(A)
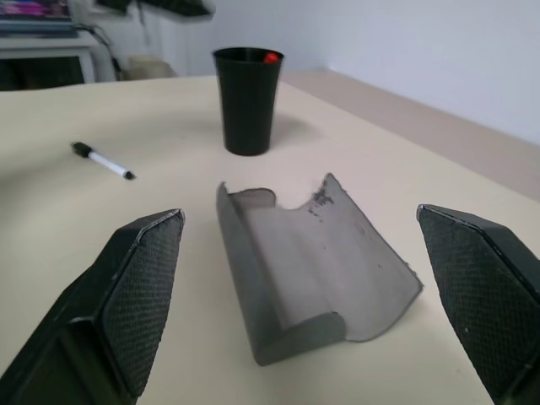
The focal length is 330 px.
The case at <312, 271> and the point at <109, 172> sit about 25 cm from each other.
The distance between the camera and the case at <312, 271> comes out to 26 cm.
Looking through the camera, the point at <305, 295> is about 24 cm away.
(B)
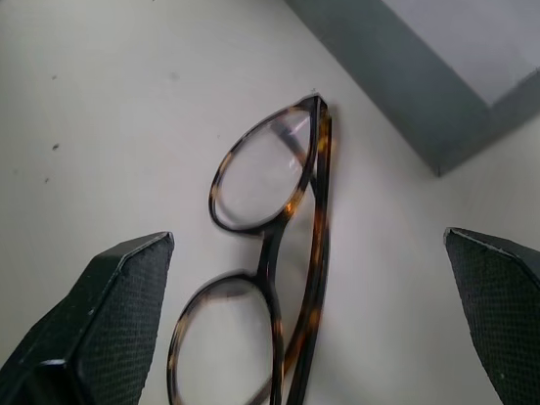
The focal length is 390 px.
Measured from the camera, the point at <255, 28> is 19 cm away.
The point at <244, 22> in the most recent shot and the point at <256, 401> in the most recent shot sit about 17 cm from each other.
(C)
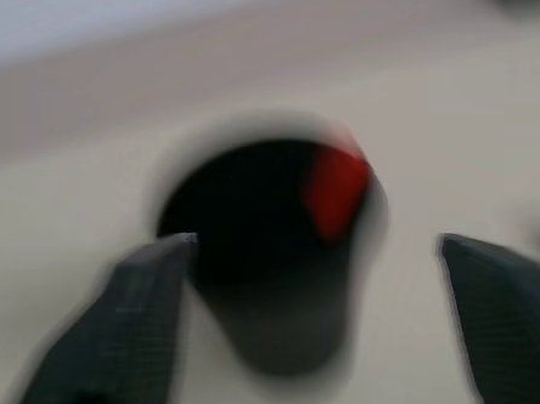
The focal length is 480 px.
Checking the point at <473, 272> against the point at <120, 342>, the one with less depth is the point at <120, 342>.
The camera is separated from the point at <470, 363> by 9 cm.
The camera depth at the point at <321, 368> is 23 cm.
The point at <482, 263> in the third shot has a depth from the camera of 8 cm.
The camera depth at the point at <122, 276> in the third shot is 8 cm.
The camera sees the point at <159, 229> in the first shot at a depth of 8 cm.
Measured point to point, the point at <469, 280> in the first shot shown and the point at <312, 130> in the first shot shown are 45 cm apart.
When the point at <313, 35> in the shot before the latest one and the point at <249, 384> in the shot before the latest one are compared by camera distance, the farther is the point at <313, 35> in the shot before the latest one.
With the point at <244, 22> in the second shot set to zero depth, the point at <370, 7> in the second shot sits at -5 cm.
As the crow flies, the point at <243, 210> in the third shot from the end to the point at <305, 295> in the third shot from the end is 11 cm.
